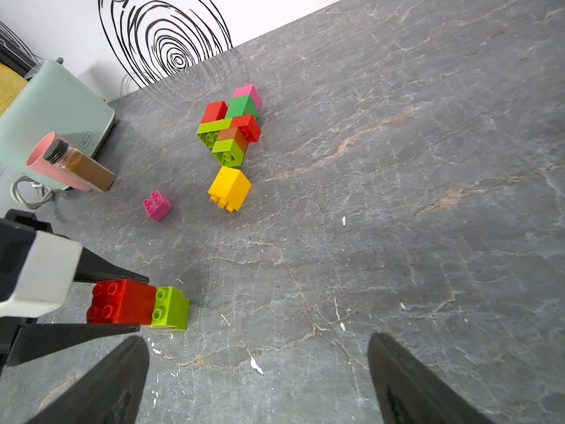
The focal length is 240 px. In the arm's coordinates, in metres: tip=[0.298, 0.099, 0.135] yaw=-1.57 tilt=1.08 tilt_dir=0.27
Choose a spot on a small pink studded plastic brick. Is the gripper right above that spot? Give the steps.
Small pink studded plastic brick: at (157, 206)
Where the gripper would land: (327, 359)
Offset right in the picture ≈ -0.220 m
Offset up in the picture ≈ 0.182 m
Picture right, in the arm's axes = (cos(yaw), sin(yaw)) = (cos(-1.57), sin(-1.57)) = (0.001, -1.000)
Picture up, in the arm's axes = (-sin(yaw), cos(yaw)) = (1.000, 0.001)
Move = offset right × picture right + offset up × picture up = -0.220 × (0.001, -1.000) + 0.182 × (1.000, 0.001) = (0.182, 0.220) m
Goal = tip + move = (0.298, 0.099) + (0.182, 0.220) = (0.480, 0.319) m
Distance to move = √(0.182² + 0.220²) = 0.286 m
Lined up (within 0.02 m)? 0.286 ≥ 0.02, so no
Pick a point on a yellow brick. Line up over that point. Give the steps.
Yellow brick: at (230, 187)
Where the gripper would land: (327, 359)
Offset right in the picture ≈ -0.084 m
Offset up in the picture ≈ 0.163 m
Picture right, in the arm's axes = (cos(yaw), sin(yaw)) = (cos(-1.57), sin(-1.57)) = (0.001, -1.000)
Picture up, in the arm's axes = (-sin(yaw), cos(yaw)) = (1.000, 0.001)
Move = offset right × picture right + offset up × picture up = -0.084 × (0.001, -1.000) + 0.163 × (1.000, 0.001) = (0.163, 0.084) m
Goal = tip + move = (0.298, 0.099) + (0.163, 0.084) = (0.461, 0.183) m
Distance to move = √(0.163² + 0.084²) = 0.183 m
Already lined up (within 0.02 m)? 0.183 ≥ 0.02, so no
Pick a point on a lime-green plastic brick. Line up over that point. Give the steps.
Lime-green plastic brick: at (171, 309)
Where the gripper would land: (327, 359)
Offset right in the picture ≈ -0.138 m
Offset up in the picture ≈ 0.037 m
Picture right, in the arm's axes = (cos(yaw), sin(yaw)) = (cos(-1.57), sin(-1.57)) = (0.001, -1.000)
Picture up, in the arm's axes = (-sin(yaw), cos(yaw)) = (1.000, 0.001)
Move = offset right × picture right + offset up × picture up = -0.138 × (0.001, -1.000) + 0.037 × (1.000, 0.001) = (0.037, 0.138) m
Goal = tip + move = (0.298, 0.099) + (0.037, 0.138) = (0.335, 0.237) m
Distance to move = √(0.037² + 0.138²) = 0.143 m
Already lined up (within 0.02 m)? 0.143 ≥ 0.02, so no
